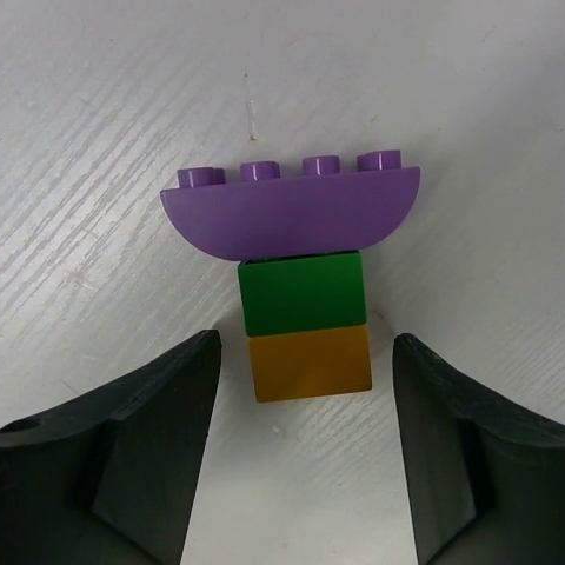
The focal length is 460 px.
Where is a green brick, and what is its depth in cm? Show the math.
Pixel: (303, 293)
Endpoints: (243, 300), (362, 288)
Size in pixels = sqrt((362 - 243)^2 + (300 - 288)^2) = 120 px
True size ≈ 3.0 cm
Depth = focal length * true size / size in pixels = 460 * 3.0 / 120 = 11.5 cm
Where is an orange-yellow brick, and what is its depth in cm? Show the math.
Pixel: (320, 361)
Endpoints: (252, 370), (369, 357)
Size in pixels = sqrt((369 - 252)^2 + (370 - 357)^2) = 118 px
True size ≈ 3.1 cm
Depth = focal length * true size / size in pixels = 460 * 3.1 / 118 = 12.1 cm
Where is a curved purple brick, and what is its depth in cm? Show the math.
Pixel: (243, 220)
Endpoints: (174, 227), (411, 206)
Size in pixels = sqrt((411 - 174)^2 + (227 - 206)^2) = 238 px
True size ≈ 5.7 cm
Depth = focal length * true size / size in pixels = 460 * 5.7 / 238 = 11.0 cm
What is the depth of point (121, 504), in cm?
7.8
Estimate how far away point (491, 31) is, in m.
0.13
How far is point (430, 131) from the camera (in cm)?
13.5
